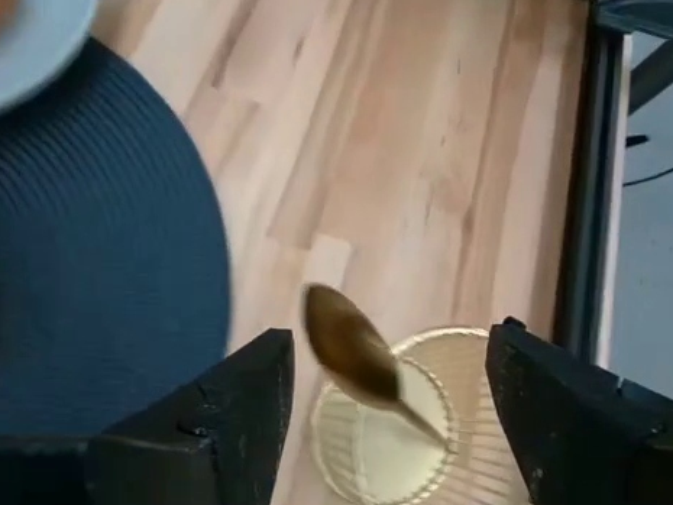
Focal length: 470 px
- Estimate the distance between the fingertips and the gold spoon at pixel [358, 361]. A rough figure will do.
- 3 centimetres away.
